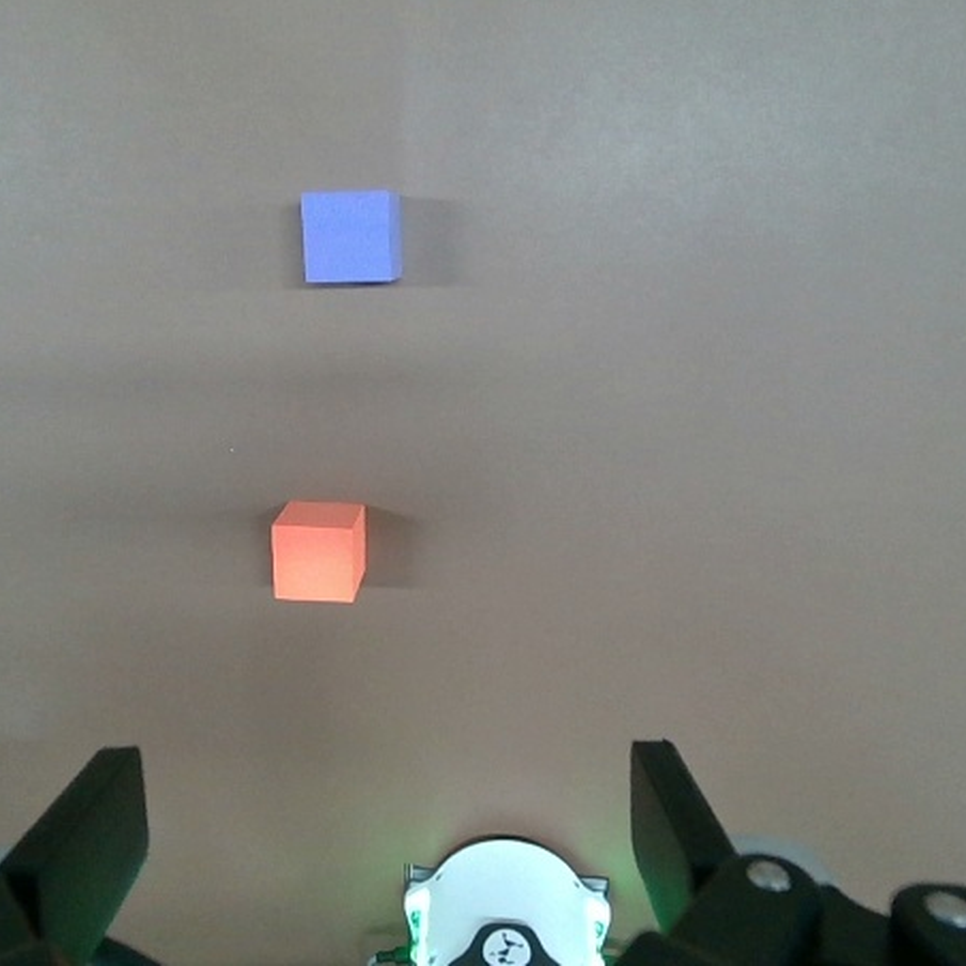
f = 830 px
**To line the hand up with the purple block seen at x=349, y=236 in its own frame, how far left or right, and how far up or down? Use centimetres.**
5 cm to the left / 16 cm up.

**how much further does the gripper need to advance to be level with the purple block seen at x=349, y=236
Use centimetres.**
42 cm.

